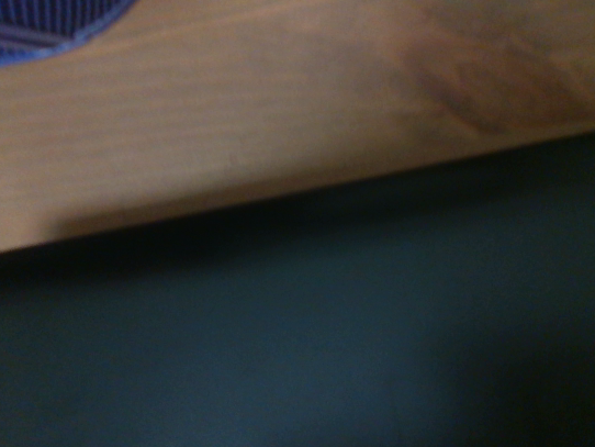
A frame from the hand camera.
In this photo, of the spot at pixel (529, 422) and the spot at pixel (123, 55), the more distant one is the spot at pixel (123, 55).
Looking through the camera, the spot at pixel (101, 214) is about 0.215 m away.
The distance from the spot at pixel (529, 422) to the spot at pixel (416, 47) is 0.108 m.
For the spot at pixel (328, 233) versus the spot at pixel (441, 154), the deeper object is the spot at pixel (441, 154).
